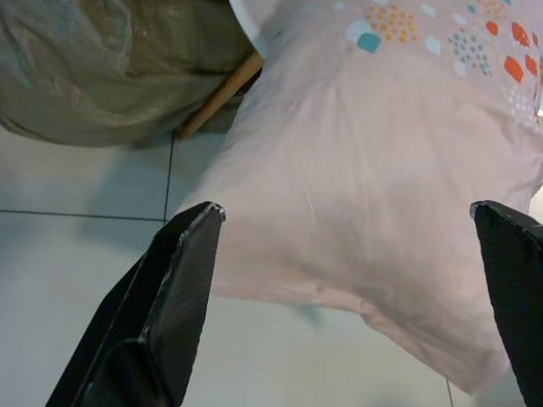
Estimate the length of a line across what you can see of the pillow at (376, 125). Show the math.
Physical span ≈ 32.9 cm
Edges: (259, 79), (537, 188)
Span in the image = √((537 - 259)² + (188 - 79)²) = 299 px
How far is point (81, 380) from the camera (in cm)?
6.2
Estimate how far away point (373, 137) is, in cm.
39.8
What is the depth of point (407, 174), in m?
0.401
